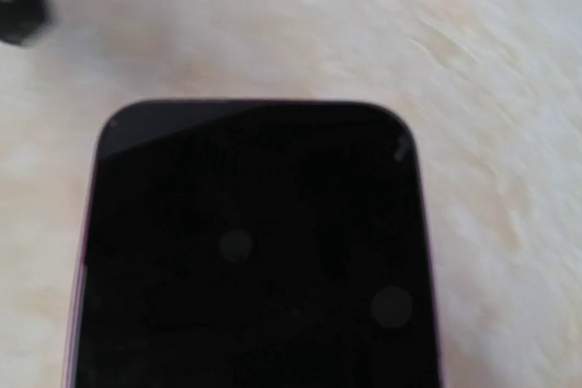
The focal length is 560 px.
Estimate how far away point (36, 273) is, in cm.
19.6
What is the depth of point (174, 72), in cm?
25.9
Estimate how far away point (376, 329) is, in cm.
10.2
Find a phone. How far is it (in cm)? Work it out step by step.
Location: (253, 377)
Edges: (76, 313), (433, 313)
Span in the image = 433 - 76 = 357 px
True span ≈ 6.8 cm
Depth = focal length × true span / span in the image = 560 × 6.8 / 357 = 10.7 cm
